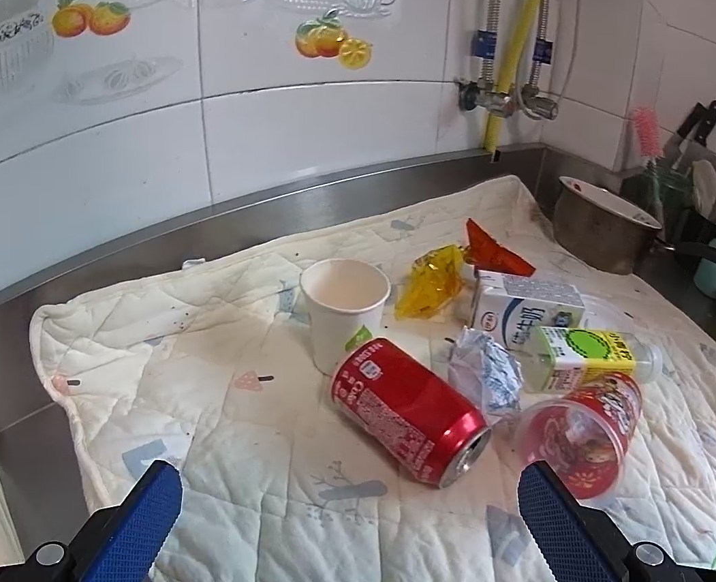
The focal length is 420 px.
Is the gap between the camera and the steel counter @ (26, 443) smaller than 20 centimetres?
no
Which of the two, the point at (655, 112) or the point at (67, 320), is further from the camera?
the point at (655, 112)
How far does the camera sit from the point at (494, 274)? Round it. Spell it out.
forty centimetres
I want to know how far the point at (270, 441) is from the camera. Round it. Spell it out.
thirty centimetres
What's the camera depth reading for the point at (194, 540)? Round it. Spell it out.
twenty-two centimetres
